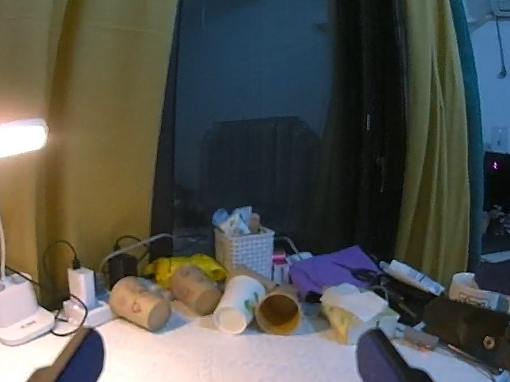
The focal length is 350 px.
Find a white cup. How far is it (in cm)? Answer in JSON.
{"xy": [234, 312], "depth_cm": 51.9}
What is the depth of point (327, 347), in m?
0.488
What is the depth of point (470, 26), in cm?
152.8
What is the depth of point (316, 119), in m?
1.120
